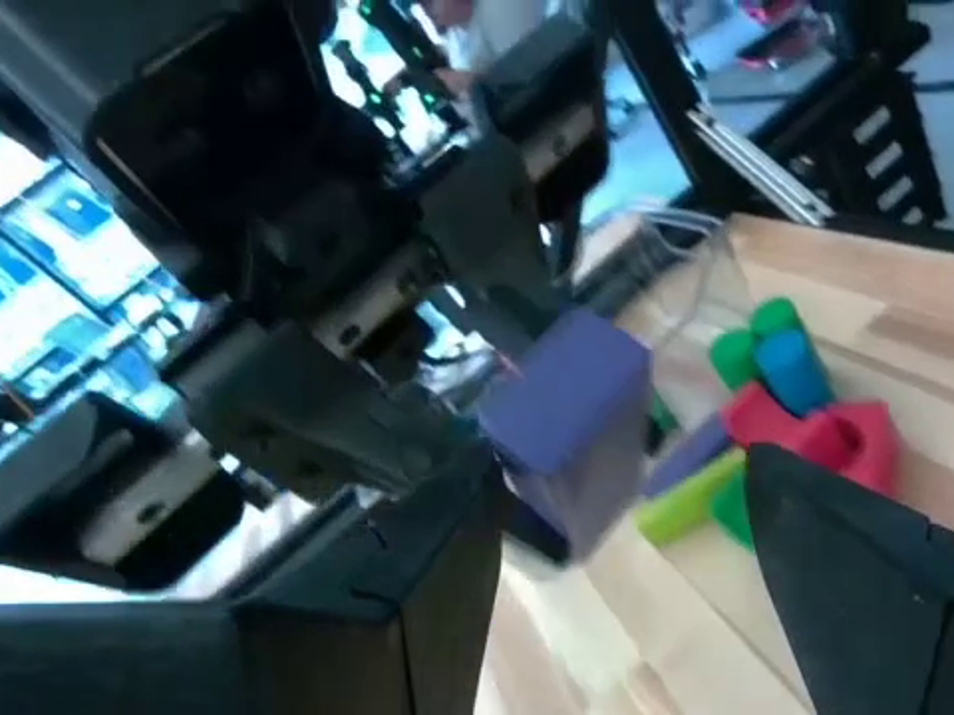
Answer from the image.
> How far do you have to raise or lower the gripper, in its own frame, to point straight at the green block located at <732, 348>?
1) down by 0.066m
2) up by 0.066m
1) down by 0.066m
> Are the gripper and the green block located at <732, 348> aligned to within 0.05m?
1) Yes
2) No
2) No
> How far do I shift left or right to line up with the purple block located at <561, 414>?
Left by 0.010m.
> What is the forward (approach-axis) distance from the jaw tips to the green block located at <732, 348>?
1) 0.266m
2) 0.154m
1) 0.266m
